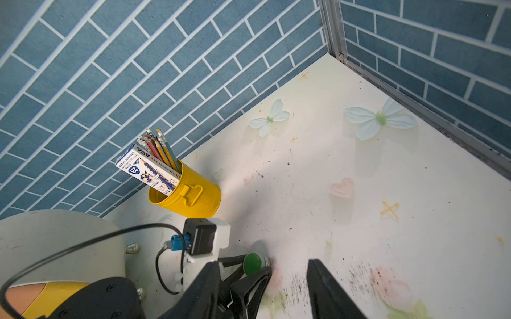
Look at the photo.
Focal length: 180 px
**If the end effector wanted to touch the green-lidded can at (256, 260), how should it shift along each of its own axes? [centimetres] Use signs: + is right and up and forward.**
-0.4, -14.7, 11.6

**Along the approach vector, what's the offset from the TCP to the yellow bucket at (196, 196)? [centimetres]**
23.6

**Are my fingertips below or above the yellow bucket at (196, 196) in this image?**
below

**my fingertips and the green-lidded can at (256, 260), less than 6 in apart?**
no

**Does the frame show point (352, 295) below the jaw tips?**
yes

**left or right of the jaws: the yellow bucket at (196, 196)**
left

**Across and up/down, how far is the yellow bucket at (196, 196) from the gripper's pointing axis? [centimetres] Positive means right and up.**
-12.8, -12.7

